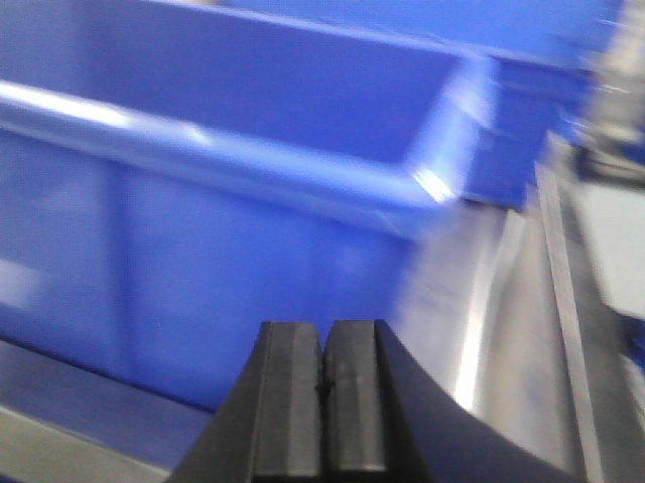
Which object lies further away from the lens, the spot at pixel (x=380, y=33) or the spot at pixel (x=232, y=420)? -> The spot at pixel (x=380, y=33).
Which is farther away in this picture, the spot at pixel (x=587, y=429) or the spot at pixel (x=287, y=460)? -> The spot at pixel (x=587, y=429).
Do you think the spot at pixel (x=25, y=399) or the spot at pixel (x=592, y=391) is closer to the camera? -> The spot at pixel (x=25, y=399).
